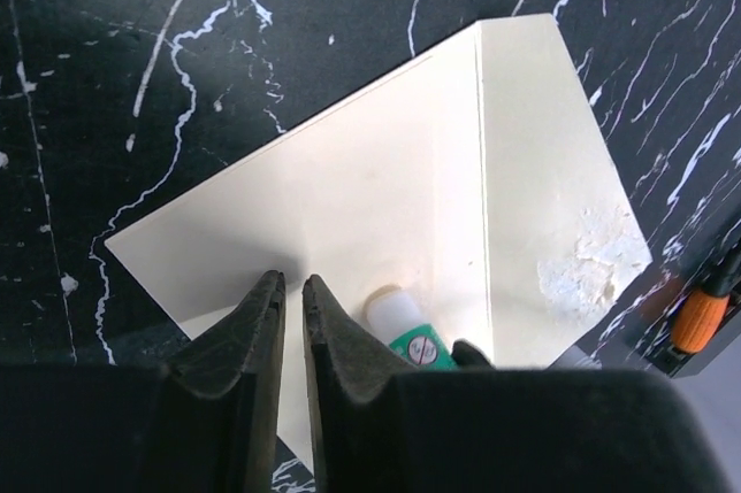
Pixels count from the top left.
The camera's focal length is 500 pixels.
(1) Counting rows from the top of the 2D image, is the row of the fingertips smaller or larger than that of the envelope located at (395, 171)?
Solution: The row number is larger for the fingertips.
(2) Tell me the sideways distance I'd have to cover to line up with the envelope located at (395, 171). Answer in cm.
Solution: Something like 3.1 cm to the right.
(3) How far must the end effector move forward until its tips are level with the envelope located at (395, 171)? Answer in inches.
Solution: Approx. 1.0 in.
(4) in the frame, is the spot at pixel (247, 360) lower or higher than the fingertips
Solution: The spot at pixel (247, 360) is lower in the frame.
